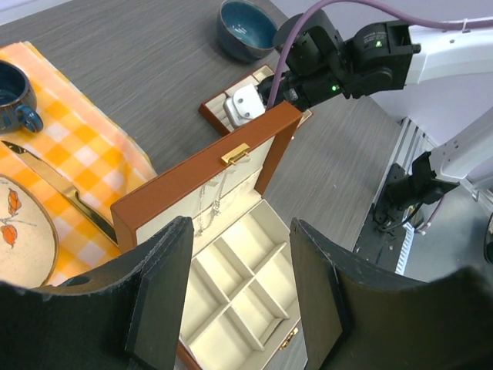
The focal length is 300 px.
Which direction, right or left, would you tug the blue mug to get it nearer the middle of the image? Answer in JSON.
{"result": "right"}

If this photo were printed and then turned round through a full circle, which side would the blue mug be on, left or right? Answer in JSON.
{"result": "left"}

